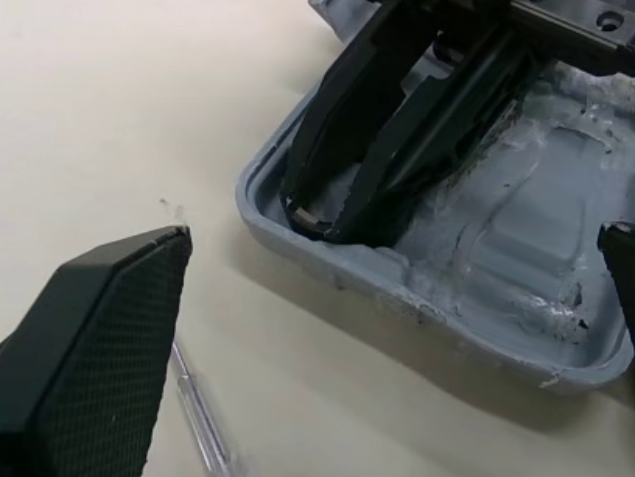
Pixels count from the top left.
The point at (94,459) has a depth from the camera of 69 mm.
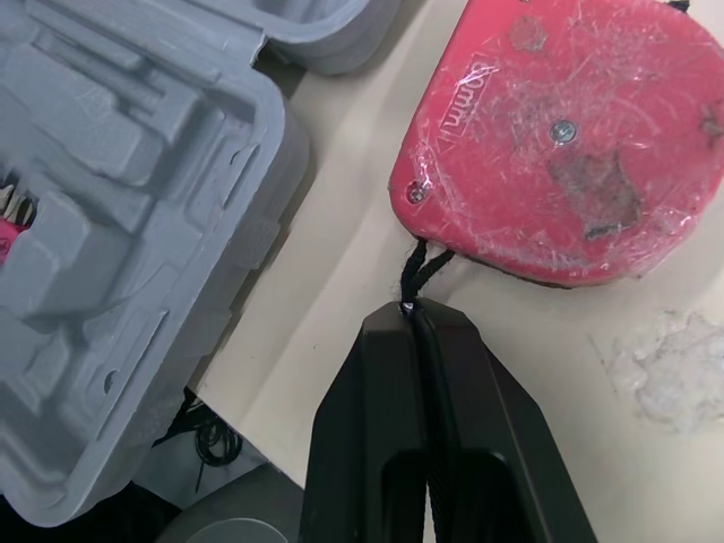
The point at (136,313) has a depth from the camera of 127 mm.
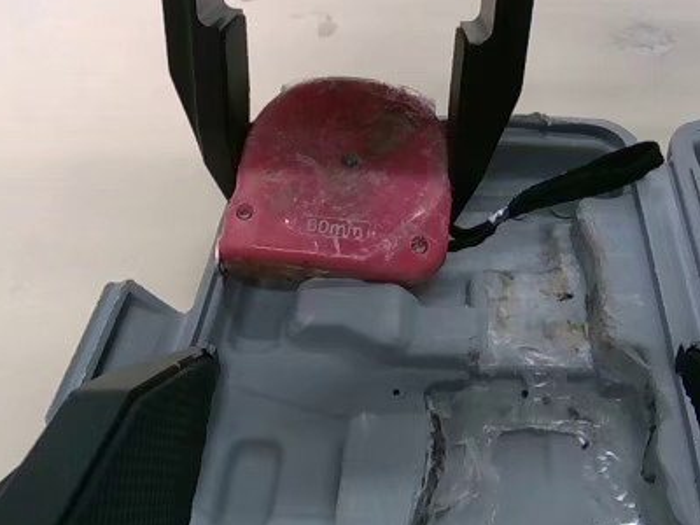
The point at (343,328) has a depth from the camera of 166 mm.
